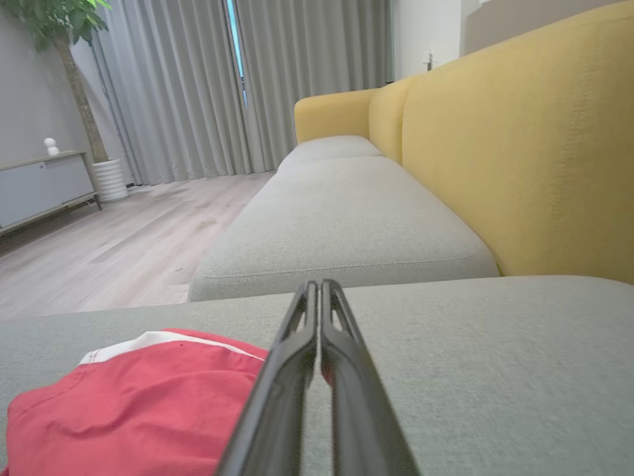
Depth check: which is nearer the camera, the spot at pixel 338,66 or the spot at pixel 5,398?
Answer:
The spot at pixel 5,398
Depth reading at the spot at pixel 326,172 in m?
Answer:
1.15 meters
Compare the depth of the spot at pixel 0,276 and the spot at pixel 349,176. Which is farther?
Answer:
The spot at pixel 0,276
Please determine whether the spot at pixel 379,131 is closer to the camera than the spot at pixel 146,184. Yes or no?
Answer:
Yes
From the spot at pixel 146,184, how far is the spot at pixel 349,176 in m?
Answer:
3.38 meters
